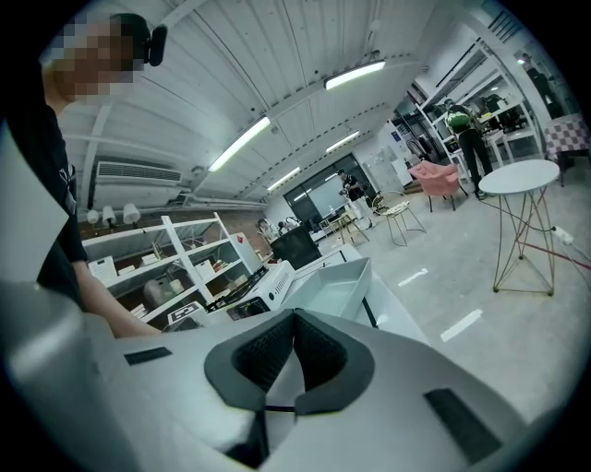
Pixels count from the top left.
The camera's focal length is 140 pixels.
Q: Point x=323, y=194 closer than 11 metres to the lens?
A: Yes
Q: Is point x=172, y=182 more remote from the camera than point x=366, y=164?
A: No
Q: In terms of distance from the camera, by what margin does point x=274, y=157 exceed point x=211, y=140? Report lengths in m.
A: Approx. 1.59 metres
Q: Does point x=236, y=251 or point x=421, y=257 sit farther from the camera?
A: Point x=236, y=251
